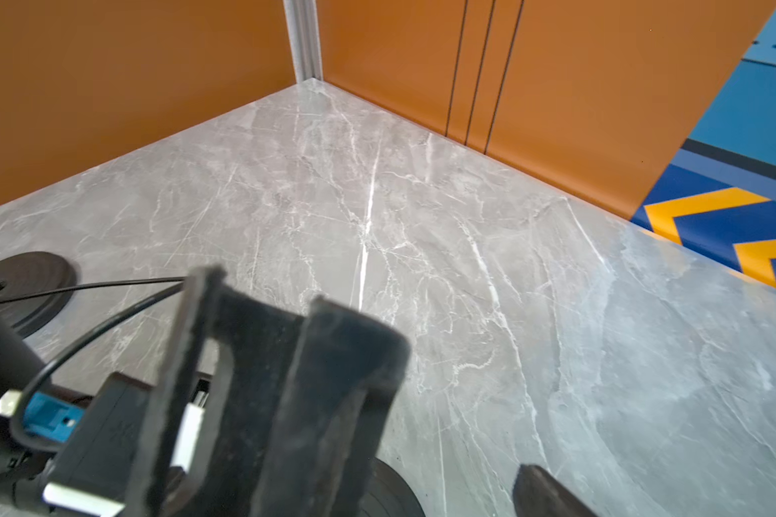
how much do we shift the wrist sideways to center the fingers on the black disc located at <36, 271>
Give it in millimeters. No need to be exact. left: 334
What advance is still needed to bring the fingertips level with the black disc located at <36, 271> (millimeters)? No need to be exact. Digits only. 257
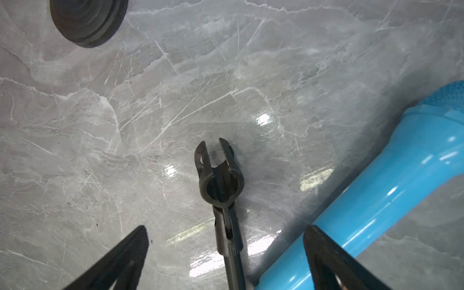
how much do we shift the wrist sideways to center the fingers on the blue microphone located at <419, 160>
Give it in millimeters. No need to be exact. right: 128
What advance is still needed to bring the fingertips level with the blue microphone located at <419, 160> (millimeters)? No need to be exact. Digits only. 30
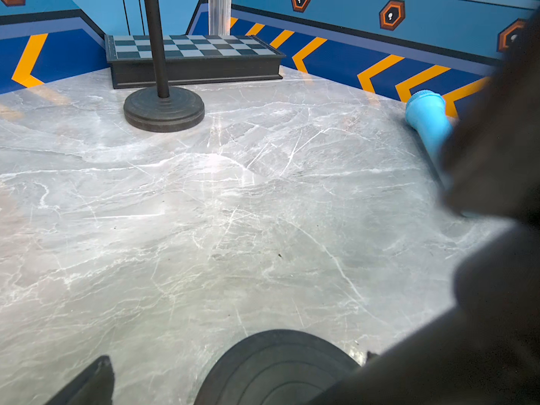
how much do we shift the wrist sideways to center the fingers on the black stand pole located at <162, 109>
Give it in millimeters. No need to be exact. left: 101
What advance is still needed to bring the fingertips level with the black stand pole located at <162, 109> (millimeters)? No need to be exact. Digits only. 301
